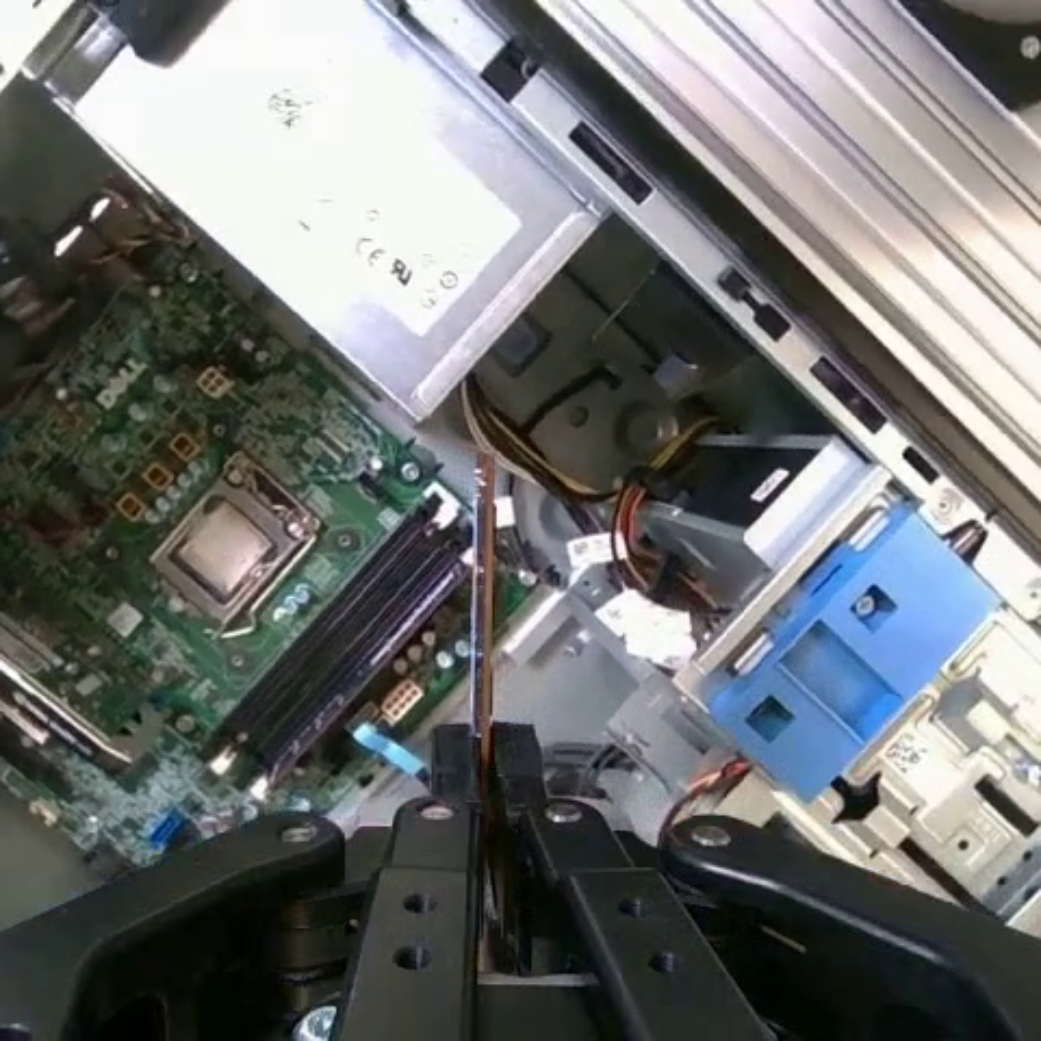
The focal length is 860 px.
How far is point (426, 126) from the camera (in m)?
0.24
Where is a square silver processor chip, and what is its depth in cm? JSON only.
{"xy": [248, 532], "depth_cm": 38.6}
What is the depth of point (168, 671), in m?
0.40
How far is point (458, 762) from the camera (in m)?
0.15
